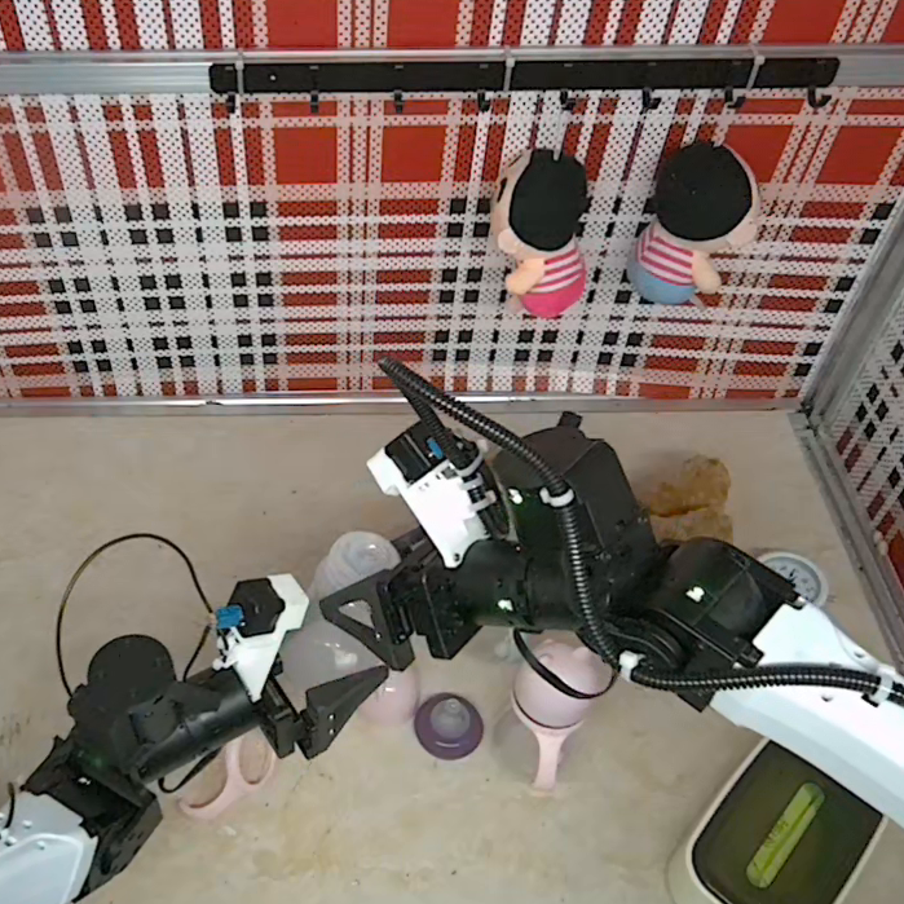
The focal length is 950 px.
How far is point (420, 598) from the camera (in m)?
0.61
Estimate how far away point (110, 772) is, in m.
0.66
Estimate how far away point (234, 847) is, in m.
0.88
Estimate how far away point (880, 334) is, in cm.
114.1
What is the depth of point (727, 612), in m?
0.50
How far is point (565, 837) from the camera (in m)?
0.89
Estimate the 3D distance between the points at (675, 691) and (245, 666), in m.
0.31
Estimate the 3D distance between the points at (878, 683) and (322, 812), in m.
0.56
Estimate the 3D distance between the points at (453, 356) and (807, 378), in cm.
46.7
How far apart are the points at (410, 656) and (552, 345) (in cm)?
72.3
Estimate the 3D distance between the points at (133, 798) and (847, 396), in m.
1.04
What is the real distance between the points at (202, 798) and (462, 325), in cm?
66.5
